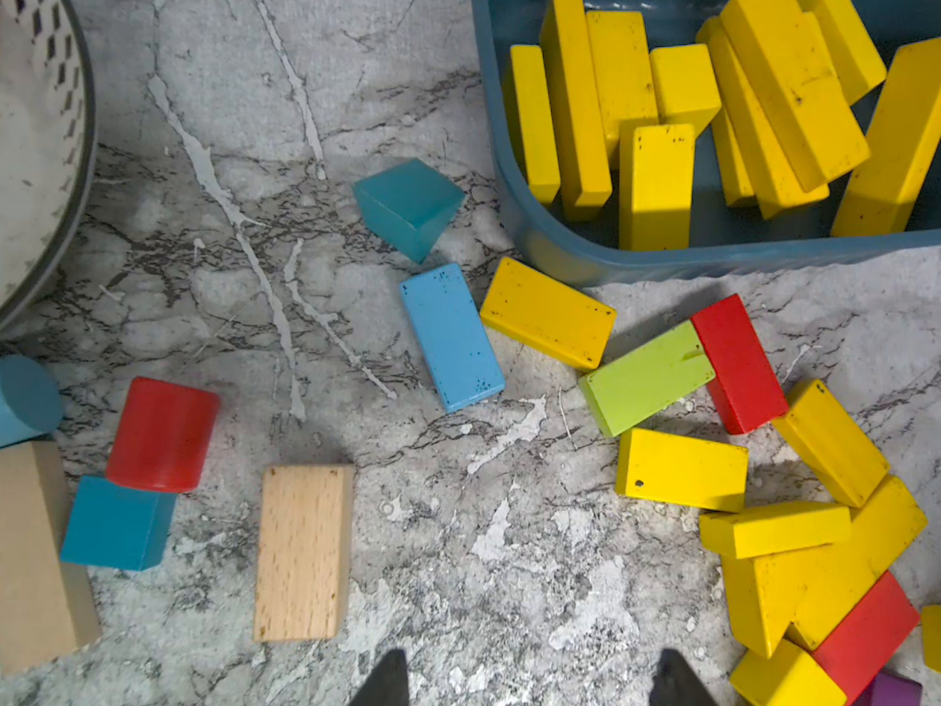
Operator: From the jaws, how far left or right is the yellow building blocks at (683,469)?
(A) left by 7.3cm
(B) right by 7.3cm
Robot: (B)
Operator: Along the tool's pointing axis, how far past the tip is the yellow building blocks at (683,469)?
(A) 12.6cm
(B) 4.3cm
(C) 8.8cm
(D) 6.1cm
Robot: (A)
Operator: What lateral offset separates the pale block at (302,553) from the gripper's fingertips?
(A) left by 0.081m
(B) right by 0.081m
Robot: (A)
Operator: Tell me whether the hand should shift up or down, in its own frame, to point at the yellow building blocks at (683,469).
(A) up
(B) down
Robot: (B)
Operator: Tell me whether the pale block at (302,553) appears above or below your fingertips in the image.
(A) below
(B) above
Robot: (B)
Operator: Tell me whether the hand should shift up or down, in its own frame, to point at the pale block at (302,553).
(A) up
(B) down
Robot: (B)
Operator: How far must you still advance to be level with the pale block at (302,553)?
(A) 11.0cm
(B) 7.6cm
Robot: (B)
